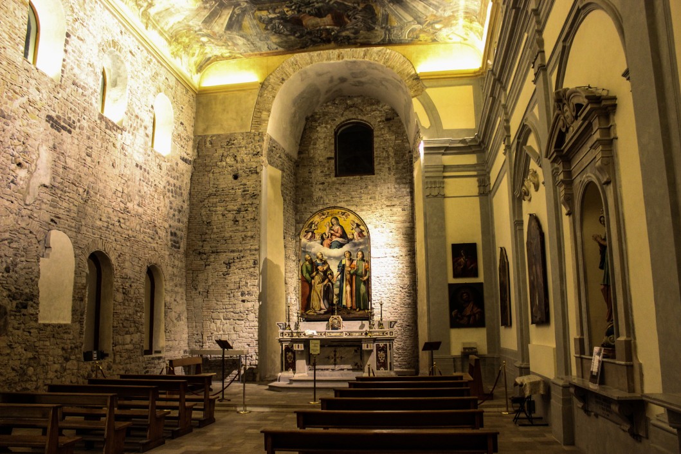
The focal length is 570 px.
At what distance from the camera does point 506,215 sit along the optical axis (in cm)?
1109

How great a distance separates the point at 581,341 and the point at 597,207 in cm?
145

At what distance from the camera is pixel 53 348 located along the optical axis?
33.0 feet

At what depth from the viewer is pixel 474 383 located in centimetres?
1012

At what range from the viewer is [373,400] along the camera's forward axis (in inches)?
227

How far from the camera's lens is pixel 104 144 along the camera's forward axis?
12.0 metres

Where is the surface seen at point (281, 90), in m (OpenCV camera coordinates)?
(-1.69, -3.92, 16.41)

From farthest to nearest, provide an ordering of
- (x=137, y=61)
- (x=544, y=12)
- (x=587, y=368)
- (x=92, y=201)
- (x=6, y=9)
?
(x=137, y=61)
(x=92, y=201)
(x=6, y=9)
(x=544, y=12)
(x=587, y=368)

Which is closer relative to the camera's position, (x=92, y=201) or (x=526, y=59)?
(x=526, y=59)

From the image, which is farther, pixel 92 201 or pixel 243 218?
pixel 243 218

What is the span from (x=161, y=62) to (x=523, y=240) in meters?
10.2

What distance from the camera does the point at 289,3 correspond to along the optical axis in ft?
46.7

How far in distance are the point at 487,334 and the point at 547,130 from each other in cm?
727

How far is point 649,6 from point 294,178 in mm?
14931

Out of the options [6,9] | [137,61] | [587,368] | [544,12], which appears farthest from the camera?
[137,61]

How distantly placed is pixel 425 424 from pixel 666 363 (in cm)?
214

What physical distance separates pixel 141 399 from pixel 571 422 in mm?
6009

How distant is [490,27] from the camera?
13.1m

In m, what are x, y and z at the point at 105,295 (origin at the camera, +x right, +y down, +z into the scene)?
(-4.99, 1.46, 12.10)

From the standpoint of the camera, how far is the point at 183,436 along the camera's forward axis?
25.5 feet

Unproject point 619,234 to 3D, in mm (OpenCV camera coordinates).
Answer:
(2382, 63, 4855)

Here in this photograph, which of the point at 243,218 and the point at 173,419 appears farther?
the point at 243,218

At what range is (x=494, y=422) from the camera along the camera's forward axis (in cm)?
851
